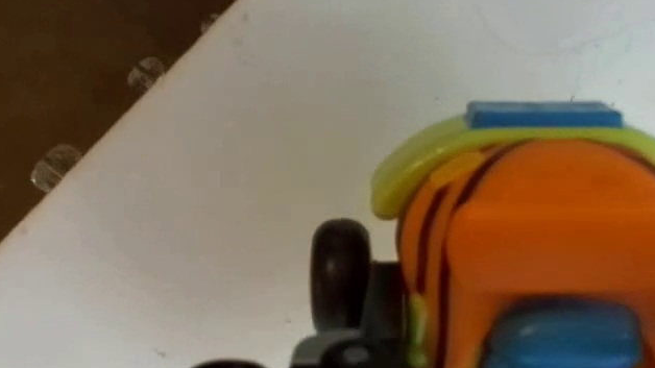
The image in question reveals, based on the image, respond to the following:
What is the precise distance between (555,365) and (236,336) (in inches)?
5.86

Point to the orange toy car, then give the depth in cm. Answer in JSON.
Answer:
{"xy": [585, 243], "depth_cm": 12.3}

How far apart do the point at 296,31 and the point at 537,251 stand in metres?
0.116

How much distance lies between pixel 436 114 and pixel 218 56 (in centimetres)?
6.4

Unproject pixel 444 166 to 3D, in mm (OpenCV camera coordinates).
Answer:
(23, -4, 151)

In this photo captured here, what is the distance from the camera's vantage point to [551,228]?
12.3 cm

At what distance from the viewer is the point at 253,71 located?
223 mm

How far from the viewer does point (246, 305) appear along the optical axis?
9.98 inches

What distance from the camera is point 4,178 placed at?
42.98 inches

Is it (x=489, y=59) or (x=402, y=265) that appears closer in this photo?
(x=402, y=265)

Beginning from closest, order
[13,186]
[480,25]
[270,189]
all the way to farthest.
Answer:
[480,25] → [270,189] → [13,186]

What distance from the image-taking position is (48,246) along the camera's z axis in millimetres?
248

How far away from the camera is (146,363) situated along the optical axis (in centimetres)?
26.4

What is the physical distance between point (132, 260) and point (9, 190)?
92.4cm

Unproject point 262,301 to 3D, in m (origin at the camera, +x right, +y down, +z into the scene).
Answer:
(-0.021, 0.038, 0.252)

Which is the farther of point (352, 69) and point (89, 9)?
point (89, 9)

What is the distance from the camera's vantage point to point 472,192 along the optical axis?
134 millimetres

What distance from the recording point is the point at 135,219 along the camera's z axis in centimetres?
24.3
